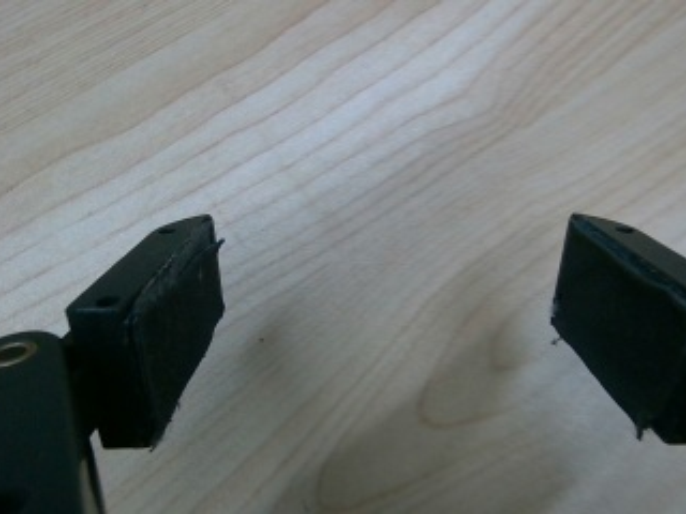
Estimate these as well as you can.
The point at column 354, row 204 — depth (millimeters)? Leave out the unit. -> 125
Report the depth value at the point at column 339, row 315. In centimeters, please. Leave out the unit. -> 12
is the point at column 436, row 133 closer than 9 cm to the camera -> nope
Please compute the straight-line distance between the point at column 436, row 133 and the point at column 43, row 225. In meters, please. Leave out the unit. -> 0.11
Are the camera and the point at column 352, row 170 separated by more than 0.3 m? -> nope
